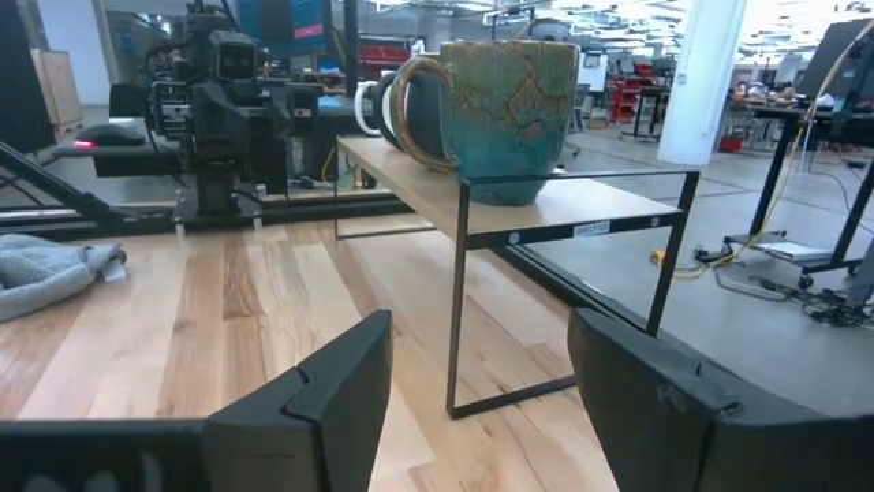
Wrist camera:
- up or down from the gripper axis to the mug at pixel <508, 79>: Up
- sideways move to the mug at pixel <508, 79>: Right by 3.5 cm
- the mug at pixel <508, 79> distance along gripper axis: 21.3 cm
